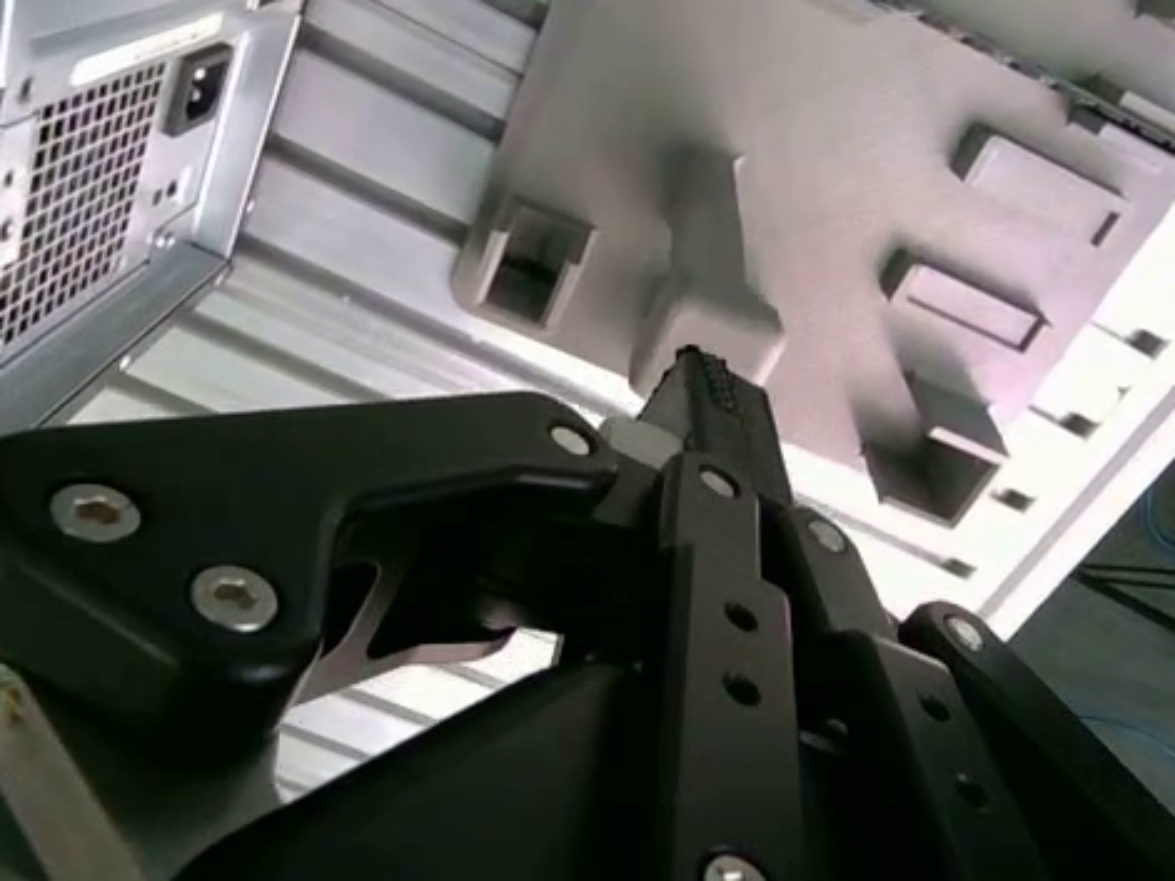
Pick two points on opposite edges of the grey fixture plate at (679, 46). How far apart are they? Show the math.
True size ≈ 21.7 cm
Edge pixels: (552, 2), (1140, 244)
Size in pixels = sqrt((1140 - 552)^2 + (244 - 2)^2) = 636 px
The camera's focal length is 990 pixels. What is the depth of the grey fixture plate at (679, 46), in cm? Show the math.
Depth = focal length * true size / size in pixels = 990 * 21.7 / 636 = 33.8 cm
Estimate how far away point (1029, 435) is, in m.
0.392
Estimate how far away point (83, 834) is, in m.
0.071
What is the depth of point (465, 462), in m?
0.104
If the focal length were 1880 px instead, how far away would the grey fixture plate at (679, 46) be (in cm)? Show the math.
Depth = focal length * true size / size in pixels = 1880 * 21.7 / 636 = 64.1 cm
